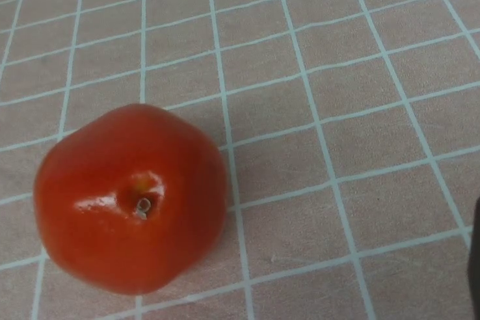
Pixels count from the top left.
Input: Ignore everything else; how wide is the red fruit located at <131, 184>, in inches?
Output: roughly 3.0in
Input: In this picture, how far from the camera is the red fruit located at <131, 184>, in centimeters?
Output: roughly 21.7cm
